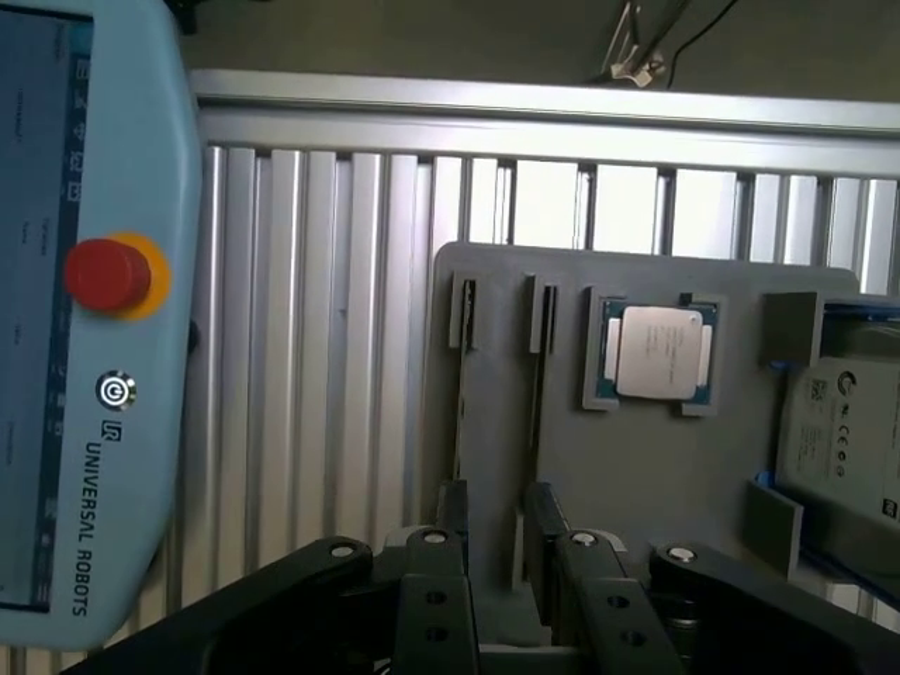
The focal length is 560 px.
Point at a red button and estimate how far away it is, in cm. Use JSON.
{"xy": [107, 273], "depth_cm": 21.4}
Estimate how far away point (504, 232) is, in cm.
27.7
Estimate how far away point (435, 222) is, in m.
0.276
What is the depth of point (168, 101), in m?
0.230
